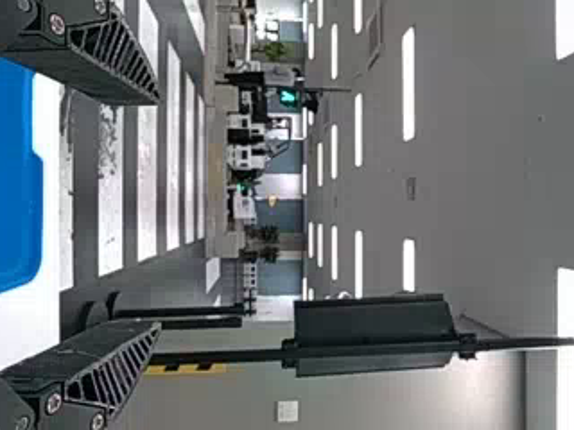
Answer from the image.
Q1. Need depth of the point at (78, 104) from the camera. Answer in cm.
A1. 208.9 centimeters.

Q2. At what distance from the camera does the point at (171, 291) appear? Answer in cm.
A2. 398.5 centimeters.

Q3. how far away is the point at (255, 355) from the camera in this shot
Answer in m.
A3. 1.560 meters.

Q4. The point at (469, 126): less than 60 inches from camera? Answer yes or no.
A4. No.

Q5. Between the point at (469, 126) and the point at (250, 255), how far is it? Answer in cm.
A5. 705.5 centimeters.

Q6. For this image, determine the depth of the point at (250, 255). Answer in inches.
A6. 375.1 inches.

